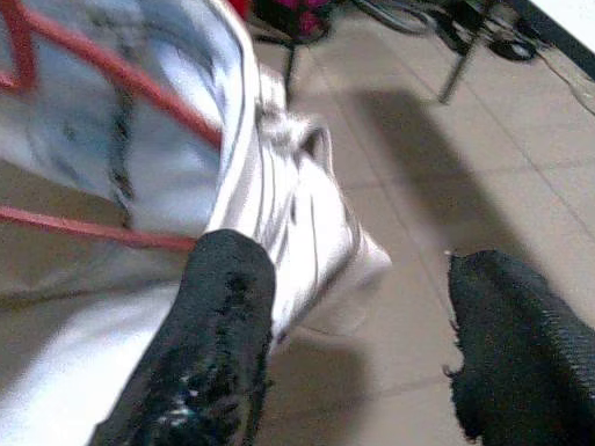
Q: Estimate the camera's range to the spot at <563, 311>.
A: 69 mm from the camera.
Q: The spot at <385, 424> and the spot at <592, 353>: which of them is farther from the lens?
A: The spot at <385, 424> is further.
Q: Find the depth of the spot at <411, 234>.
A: About 1143 mm from the camera.
